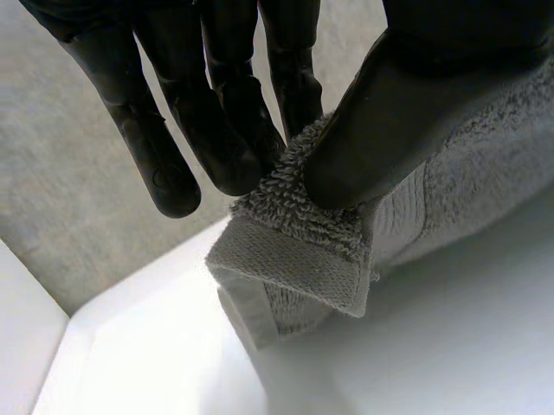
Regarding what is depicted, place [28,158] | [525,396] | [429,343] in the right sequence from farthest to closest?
[28,158], [429,343], [525,396]

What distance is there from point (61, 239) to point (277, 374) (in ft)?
1.745

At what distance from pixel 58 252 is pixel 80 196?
11.1 cm

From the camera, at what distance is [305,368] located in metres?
0.271

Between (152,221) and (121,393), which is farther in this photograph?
(152,221)

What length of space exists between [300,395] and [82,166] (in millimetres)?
565

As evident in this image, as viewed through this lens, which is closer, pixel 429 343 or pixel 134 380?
pixel 429 343

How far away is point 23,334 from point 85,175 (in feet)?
0.910

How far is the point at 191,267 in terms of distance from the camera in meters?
0.565

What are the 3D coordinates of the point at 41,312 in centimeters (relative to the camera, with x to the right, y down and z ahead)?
(-39.1, 17.0, 55.9)

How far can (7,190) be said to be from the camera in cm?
58.0

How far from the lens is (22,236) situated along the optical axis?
0.600m

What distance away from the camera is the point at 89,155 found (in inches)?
24.29

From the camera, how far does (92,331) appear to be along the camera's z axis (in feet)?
1.726

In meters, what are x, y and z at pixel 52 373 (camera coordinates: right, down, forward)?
(-0.313, 0.226, 0.467)

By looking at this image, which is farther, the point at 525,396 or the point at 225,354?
the point at 225,354

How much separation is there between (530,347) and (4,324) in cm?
59.4

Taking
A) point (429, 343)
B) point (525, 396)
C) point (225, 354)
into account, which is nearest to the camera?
point (525, 396)

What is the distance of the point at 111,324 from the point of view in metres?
0.514

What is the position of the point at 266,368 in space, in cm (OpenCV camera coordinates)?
(-1.0, 13.7, 29.2)

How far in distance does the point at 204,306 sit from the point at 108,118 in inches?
16.02

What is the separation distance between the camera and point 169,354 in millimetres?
379

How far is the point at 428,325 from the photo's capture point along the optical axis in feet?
0.827
